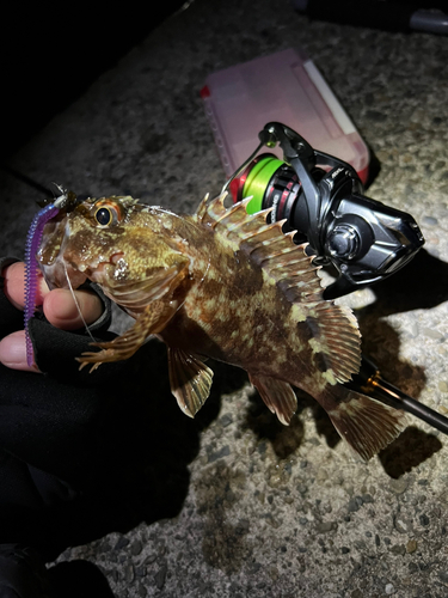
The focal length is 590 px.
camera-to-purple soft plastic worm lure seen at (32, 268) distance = 21.5 cm
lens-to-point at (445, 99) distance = 34.2 cm
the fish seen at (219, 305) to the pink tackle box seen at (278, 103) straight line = 19.1 cm
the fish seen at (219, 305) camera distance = 20.5 cm
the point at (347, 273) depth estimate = 24.5 cm
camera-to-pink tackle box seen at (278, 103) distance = 35.2 cm
